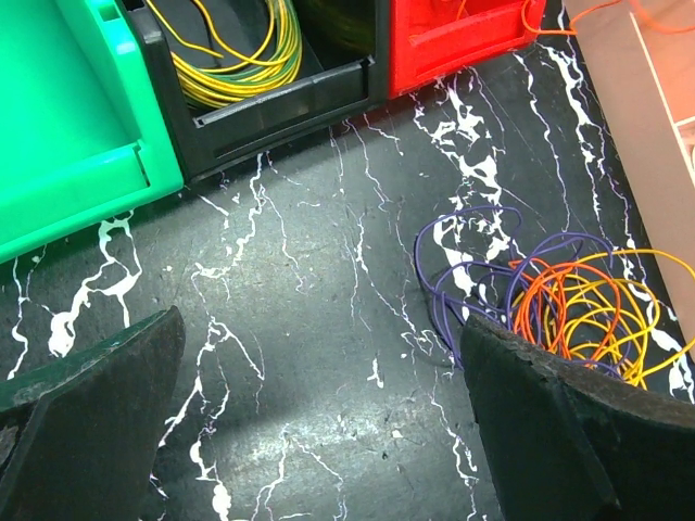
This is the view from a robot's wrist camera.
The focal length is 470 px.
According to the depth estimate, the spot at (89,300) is 9 inches from the camera.
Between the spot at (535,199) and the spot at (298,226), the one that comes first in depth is the spot at (298,226).
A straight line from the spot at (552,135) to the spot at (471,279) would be 5 inches long.
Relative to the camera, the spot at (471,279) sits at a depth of 12 inches.
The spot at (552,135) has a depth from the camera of 13 inches.
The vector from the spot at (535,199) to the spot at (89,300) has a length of 11 inches.
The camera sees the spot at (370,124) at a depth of 11 inches.
